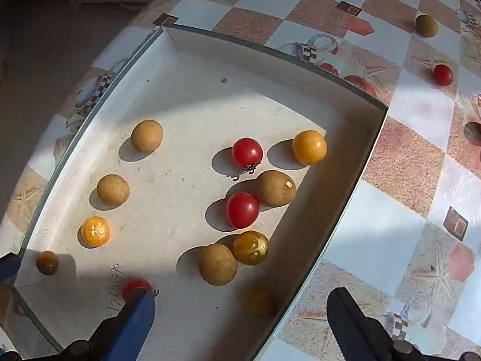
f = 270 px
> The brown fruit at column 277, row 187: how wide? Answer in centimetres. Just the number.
2.4
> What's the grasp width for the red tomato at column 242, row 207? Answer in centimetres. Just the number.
2.2
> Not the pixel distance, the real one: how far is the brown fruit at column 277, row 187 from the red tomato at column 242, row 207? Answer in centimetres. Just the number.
2.6
